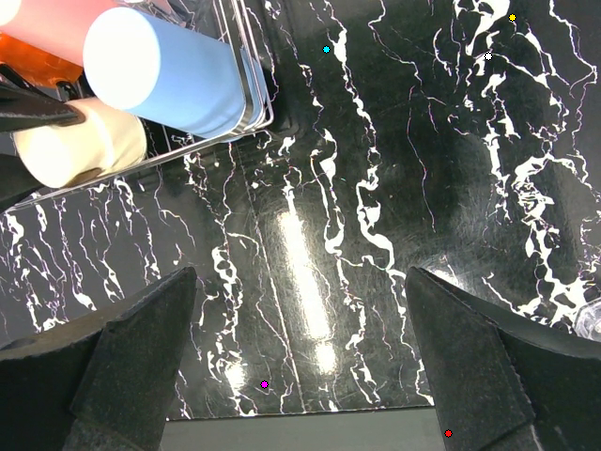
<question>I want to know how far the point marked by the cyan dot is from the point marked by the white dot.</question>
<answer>about 0.141 meters</answer>
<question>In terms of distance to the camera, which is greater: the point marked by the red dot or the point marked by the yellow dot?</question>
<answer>the point marked by the yellow dot</answer>
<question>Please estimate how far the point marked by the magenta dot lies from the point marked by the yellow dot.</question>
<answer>about 0.428 meters</answer>
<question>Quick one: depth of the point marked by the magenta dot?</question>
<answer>about 0.418 meters</answer>
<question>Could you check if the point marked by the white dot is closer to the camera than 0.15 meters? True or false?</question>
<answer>false</answer>
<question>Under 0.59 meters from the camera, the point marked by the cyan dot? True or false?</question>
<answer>true</answer>
